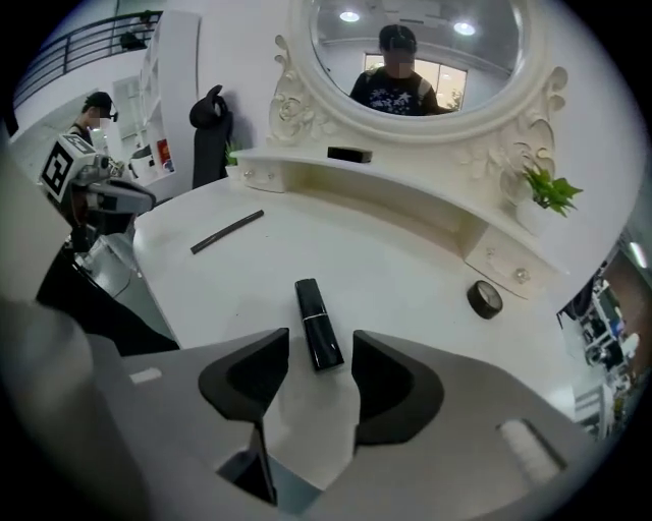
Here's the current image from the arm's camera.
> the spot at pixel x=207, y=169 vs the black lipstick tube near x=313, y=315, which is further away
Answer in a sentence.
It would be the spot at pixel x=207, y=169.
> I want to know how far the spot at pixel x=252, y=282 is from the camera. [inches] Tell me briefly.
About 6.0 inches from the camera.
> Which one is more in the foreground, the spot at pixel x=357, y=170 or the spot at pixel x=334, y=349? Tell me briefly.
Closer: the spot at pixel x=334, y=349
> which is nearer, the spot at pixel x=376, y=284 or the spot at pixel x=401, y=193
Answer in a sentence.
The spot at pixel x=376, y=284 is closest.
> What is the distance between the black lipstick tube near x=313, y=315 and the spot at pixel x=334, y=349, measured point to point (inches)? Answer in a sentence.
That's roughly 1.2 inches.
> Work out how far the spot at pixel x=191, y=302 is from the camera's viewpoint. [inches] Tell me briefly.
About 5.0 inches from the camera.
> If I drew a straight line from the spot at pixel x=401, y=193 to the spot at pixel x=376, y=284, how long would it be (inches)? Tell me briefly.
About 9.2 inches apart.
